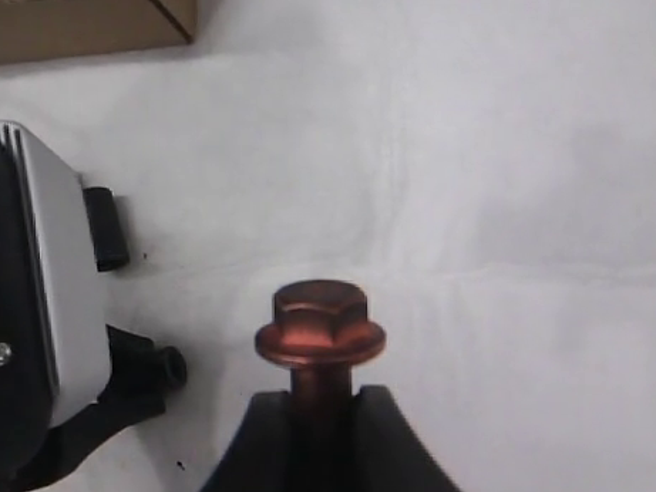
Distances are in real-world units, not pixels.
1. How far off is the spot at (258, 314) from the spot at (383, 120)?
97 millimetres
2. depth from camera for the spot at (427, 44)
291 millimetres
3. Depth of the spot at (140, 216) from the viewer?
312 millimetres
4. Checking: how far is the spot at (258, 314) from my camera right now?
291 millimetres
5. When you look at this picture and think about how far things are from the camera, which would you say is nearer, the spot at (383, 120) or the spot at (40, 147)?
the spot at (40, 147)
6. Estimate depth: the spot at (467, 148).
281 millimetres
